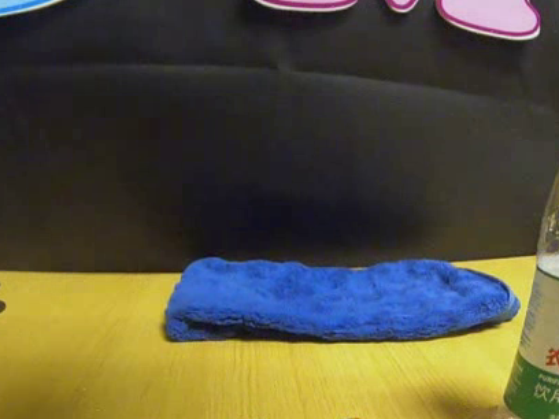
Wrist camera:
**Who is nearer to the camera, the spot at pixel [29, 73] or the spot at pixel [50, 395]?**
spot at pixel [50, 395]

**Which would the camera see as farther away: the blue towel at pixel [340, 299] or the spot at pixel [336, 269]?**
spot at pixel [336, 269]

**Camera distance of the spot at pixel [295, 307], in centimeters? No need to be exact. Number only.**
41

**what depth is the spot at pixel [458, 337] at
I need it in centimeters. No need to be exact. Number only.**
36

